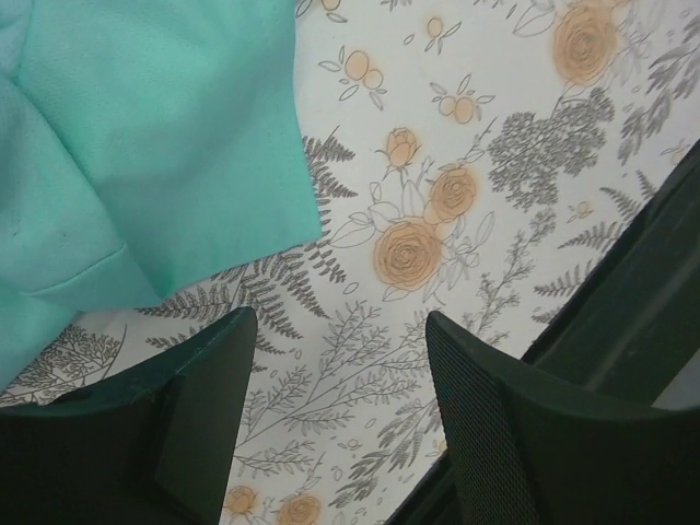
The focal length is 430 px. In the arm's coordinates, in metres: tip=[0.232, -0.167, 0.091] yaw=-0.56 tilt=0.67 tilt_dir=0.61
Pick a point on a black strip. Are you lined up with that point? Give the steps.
Black strip: pixel (645, 286)
Where the gripper would land if lowered straight down: (295, 265)
Gap right in the image: about 0.242 m
Gap up in the image: about -0.032 m
Image right, in the arm's axes = (cos(yaw), sin(yaw)) = (cos(-0.56), sin(-0.56)) = (0.847, -0.531)
Image up, in the arm's axes = (-sin(yaw), cos(yaw)) = (0.531, 0.847)
Move = gap right * image right + gap up * image up = 0.242 * (0.847, -0.531) + (-0.032) * (0.531, 0.847) = (0.188, -0.156) m
New position = tip + move = (0.232, -0.167) + (0.188, -0.156) = (0.420, -0.323) m
Length of the move = sqrt(0.188^2 + (-0.156)^2) = 0.244 m
Lined up (within 0.02 m)? 0.244 >= 0.02, so no
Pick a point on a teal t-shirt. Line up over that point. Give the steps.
Teal t-shirt: pixel (143, 154)
Where the gripper would land if lowered straight down: (295, 265)
Gap right in the image: about -0.061 m
Gap up in the image: about 0.055 m
Image right, in the arm's axes = (cos(yaw), sin(yaw)) = (cos(-0.56), sin(-0.56)) = (0.847, -0.531)
Image up, in the arm's axes = (-sin(yaw), cos(yaw)) = (0.531, 0.847)
Move = gap right * image right + gap up * image up = -0.061 * (0.847, -0.531) + 0.055 * (0.531, 0.847) = (-0.022, 0.079) m
New position = tip + move = (0.232, -0.167) + (-0.022, 0.079) = (0.210, -0.088) m
Length of the move = sqrt((-0.022)^2 + 0.079^2) = 0.082 m
Lined up already (within 0.02 m)? 0.082 >= 0.02, so no
